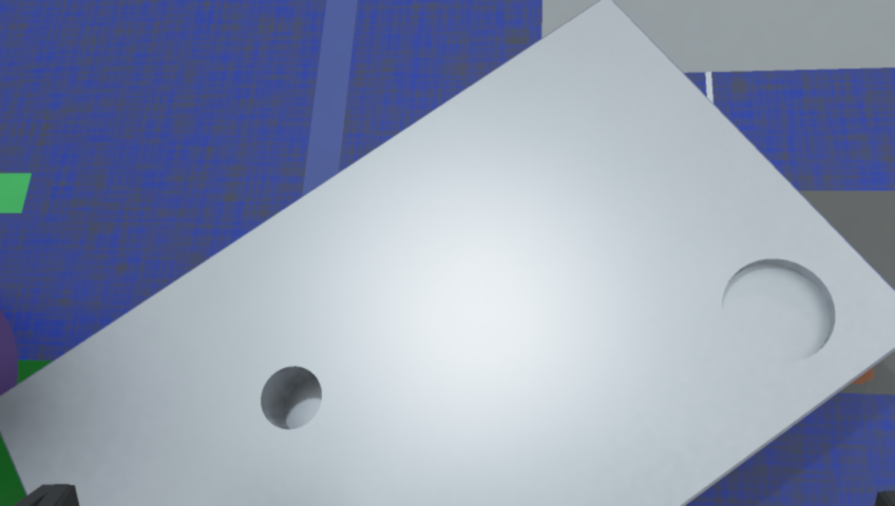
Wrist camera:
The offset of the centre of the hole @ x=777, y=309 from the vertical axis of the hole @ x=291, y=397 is 0.095 m.
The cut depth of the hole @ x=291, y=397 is 0.014 m.
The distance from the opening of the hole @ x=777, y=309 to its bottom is 0.003 m.
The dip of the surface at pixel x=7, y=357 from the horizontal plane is 90°.
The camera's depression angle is 69°.
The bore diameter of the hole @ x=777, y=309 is 0.020 m.
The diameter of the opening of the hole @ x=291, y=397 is 0.012 m.
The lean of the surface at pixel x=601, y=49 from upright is 90°.
